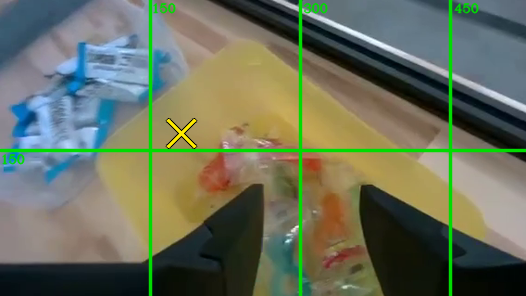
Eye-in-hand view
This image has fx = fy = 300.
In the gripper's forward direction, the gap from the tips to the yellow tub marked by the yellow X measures 10.9 centimeters.
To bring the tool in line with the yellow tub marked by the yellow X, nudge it left.
